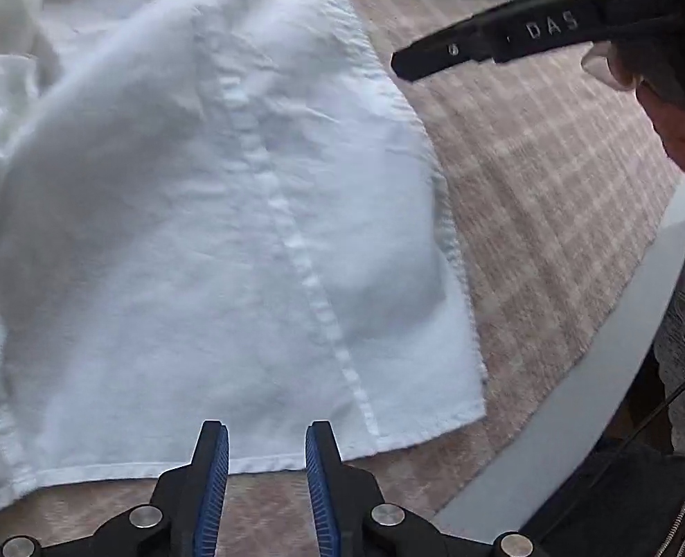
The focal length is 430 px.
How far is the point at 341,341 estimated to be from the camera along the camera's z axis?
0.199m

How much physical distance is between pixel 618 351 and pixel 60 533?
1.395 feet

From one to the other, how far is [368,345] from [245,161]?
106 millimetres

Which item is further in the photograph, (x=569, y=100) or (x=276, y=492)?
(x=569, y=100)

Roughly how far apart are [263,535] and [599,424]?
0.934ft

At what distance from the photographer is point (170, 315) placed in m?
0.169

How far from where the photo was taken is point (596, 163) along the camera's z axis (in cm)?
37.2

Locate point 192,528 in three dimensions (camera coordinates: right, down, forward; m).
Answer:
(-0.029, 0.050, 0.072)

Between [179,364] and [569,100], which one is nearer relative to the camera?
[179,364]

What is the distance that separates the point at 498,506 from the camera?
23.3cm

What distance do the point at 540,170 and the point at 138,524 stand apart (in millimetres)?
349

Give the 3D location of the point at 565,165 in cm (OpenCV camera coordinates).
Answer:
(20.3, -10.3, 33.7)

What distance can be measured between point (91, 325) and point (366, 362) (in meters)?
0.128

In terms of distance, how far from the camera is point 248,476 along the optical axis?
173mm

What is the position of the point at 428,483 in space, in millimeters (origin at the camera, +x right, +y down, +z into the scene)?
(51, 110, 213)

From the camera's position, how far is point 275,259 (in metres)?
0.192

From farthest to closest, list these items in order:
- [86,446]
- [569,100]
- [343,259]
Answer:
1. [569,100]
2. [343,259]
3. [86,446]

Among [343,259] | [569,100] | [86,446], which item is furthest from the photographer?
[569,100]

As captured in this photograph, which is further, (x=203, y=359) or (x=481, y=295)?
(x=481, y=295)

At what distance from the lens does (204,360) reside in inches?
6.77

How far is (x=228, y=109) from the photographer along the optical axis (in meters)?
0.192

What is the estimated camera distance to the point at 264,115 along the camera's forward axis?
0.201m

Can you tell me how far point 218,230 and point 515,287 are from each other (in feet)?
0.632
